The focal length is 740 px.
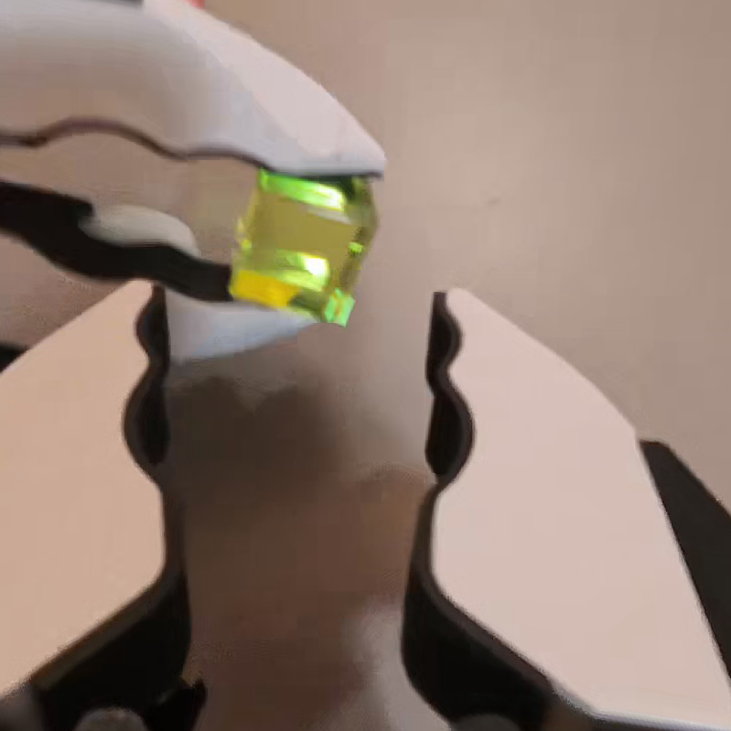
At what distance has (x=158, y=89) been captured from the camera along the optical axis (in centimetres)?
12.8

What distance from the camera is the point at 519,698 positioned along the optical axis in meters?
0.07

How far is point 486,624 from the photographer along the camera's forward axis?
0.07 m

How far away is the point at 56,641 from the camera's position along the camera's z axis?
0.07m

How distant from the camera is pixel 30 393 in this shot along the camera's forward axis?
9.5 cm

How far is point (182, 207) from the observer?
9.93 inches

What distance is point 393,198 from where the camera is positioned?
230 mm
